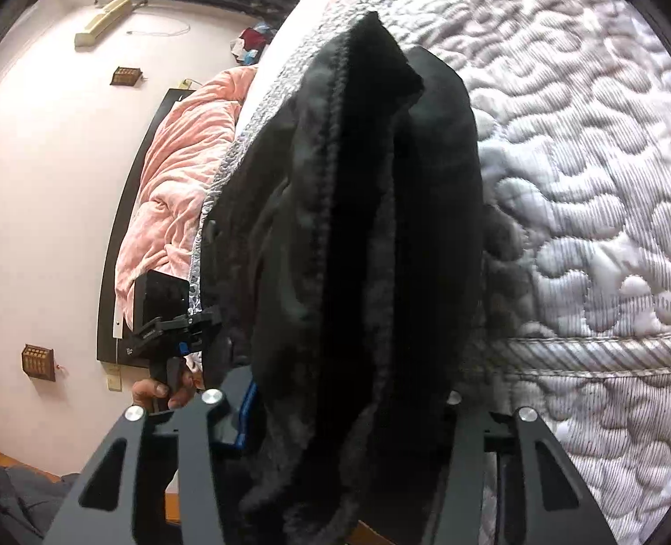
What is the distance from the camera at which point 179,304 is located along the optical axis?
0.33 metres

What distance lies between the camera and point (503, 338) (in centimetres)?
10.3

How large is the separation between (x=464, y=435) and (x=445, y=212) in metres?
0.07

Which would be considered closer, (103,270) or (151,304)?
(151,304)

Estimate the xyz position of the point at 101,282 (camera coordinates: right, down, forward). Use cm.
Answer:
(-131.4, 4.6, 112.0)

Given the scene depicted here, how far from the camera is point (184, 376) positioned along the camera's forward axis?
11.27 inches

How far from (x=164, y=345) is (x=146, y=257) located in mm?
738

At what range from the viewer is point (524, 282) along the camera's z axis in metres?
0.10

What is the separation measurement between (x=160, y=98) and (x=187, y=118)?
0.96 metres

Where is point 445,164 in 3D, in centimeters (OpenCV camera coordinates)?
(3.3, -3.3, 7.3)

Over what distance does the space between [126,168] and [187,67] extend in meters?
1.13

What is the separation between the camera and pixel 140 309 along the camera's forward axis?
267 millimetres

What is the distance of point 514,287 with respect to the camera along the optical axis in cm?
10.1

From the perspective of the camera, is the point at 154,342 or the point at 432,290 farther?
the point at 154,342

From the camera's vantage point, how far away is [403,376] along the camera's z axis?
75 mm

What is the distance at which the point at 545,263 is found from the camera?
0.09m

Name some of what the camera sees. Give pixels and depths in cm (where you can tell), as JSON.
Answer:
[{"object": "pink blanket", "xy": [174, 179], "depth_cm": 88.5}, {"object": "pants", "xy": [366, 254]}]

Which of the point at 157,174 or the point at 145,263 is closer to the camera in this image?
the point at 145,263
